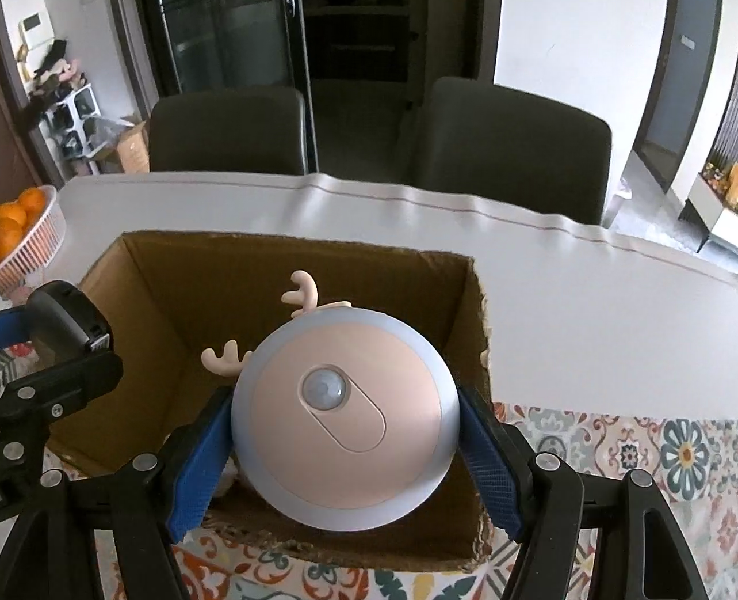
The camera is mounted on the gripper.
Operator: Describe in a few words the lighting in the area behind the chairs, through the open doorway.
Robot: Dim and shadowy
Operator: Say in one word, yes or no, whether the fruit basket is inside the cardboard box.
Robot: No
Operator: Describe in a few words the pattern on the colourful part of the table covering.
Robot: Floral, tile-like motifs
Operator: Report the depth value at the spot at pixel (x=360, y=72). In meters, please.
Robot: 2.64
